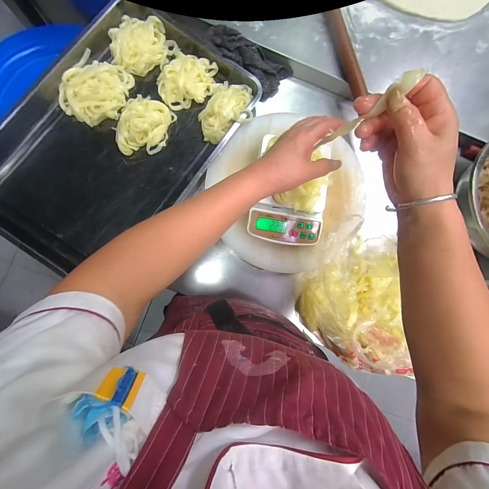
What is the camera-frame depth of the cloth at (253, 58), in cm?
57.9
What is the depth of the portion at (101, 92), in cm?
55.3
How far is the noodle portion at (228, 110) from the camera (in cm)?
57.1
